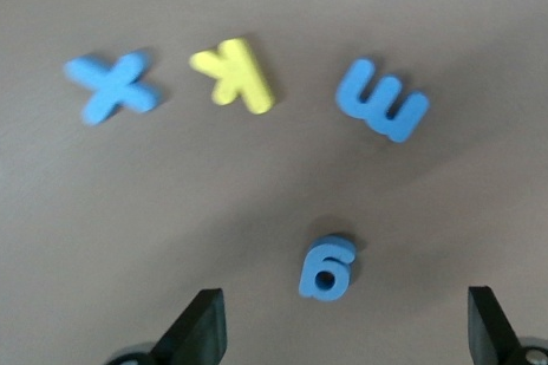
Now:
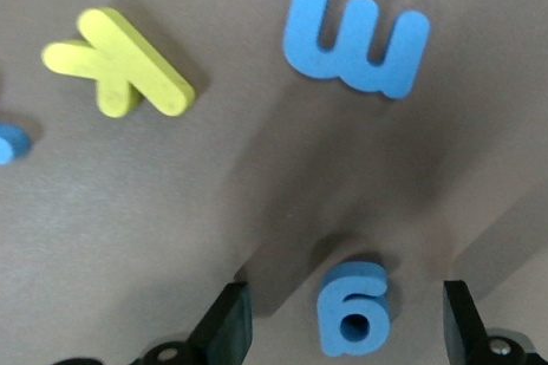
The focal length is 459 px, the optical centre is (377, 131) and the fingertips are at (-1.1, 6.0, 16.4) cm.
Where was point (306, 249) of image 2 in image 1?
[308, 219]
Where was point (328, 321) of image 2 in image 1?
[309, 272]
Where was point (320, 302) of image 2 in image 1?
[307, 257]
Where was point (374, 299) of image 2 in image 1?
[343, 264]
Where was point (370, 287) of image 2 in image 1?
[343, 255]
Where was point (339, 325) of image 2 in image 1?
[315, 276]
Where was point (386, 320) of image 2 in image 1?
[347, 281]
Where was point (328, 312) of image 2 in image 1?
[311, 265]
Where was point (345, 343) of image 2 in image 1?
[315, 289]
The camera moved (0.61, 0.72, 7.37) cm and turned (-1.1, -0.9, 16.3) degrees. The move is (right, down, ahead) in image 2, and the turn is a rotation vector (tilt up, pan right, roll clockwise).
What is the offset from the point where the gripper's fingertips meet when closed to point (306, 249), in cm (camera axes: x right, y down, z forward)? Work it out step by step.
Same point in image 1: (308, 219)
Lens distortion: small
With the camera's turn undone = (308, 219) rotated by (1.1, 0.9, -16.3) degrees = (342, 225)
Shift in x = 342 - 306 = 36 px
Pixels from centre = 342 - 377 = -35 px
Depth = (focal length * move right - pixels from centre * move ahead) / shift = (459 * 0.61 - (-35) * 7.37) / 36 = (279.99 - (-257.95)) / 36 = 537.94 / 36 = 14.9 cm
Right of the camera = (x - centre x) * depth / focal length = (306 - 377) * 14.9 / 459 = -2.3 cm
Down from the camera = (y - centre y) * depth / focal length = (249 - 131) * 14.9 / 459 = 3.8 cm
Offset = (right, down, depth) - fingertips = (-2.3, 3.8, 14.9) - (-1.1, 6.0, 16.4) = (-1.2, -2.2, -1.5) cm
Would closing now pinch that exact spot? no
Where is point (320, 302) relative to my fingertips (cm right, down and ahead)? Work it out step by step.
Same point in image 1: (307, 257)
Lens distortion: small
With the camera's turn undone = (307, 257) rotated by (1.1, 0.9, -16.3) degrees = (351, 261)
Shift in y = 261 - 302 = -41 px
Pixels from centre = 261 - 131 = 130 px
Depth = (focal length * move down - pixels from centre * move ahead) / shift = (459 * 0.72 - 130 * 7.37) / (-41) = (330.48 - 958.1) / (-41) = -627.62 / (-41) = 15.3 cm
Right of the camera = (x - centre x) * depth / focal length = (320 - 377) * 15.3 / 459 = -1.9 cm
Down from the camera = (y - centre y) * depth / focal length = (302 - 131) * 15.3 / 459 = 5.7 cm
Offset = (right, down, depth) - fingertips = (-1.9, 5.7, 15.3) - (-1.1, 6.0, 16.4) = (-0.8, -0.3, -1.1) cm
Would closing now pinch that exact spot? yes
